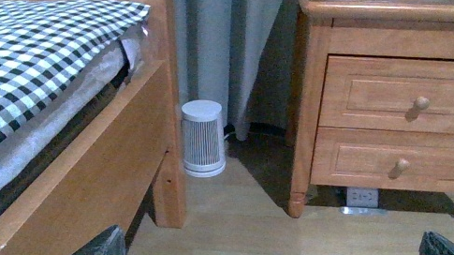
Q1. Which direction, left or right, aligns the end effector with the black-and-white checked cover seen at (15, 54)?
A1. left

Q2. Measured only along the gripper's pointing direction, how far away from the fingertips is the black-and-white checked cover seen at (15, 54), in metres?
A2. 0.247

